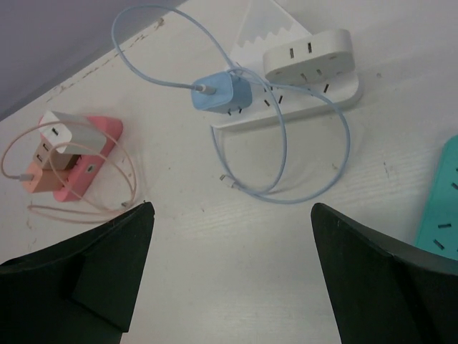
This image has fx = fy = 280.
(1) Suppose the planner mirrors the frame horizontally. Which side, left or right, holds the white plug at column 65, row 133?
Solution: right
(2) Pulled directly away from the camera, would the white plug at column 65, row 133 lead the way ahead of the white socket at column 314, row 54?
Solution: yes
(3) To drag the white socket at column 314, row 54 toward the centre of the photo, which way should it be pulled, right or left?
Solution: left
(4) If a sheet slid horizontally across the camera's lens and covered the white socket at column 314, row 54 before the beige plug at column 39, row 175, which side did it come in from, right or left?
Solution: right
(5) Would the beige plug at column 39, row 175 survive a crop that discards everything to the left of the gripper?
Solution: no
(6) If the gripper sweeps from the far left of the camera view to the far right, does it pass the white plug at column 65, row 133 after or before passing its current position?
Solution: before
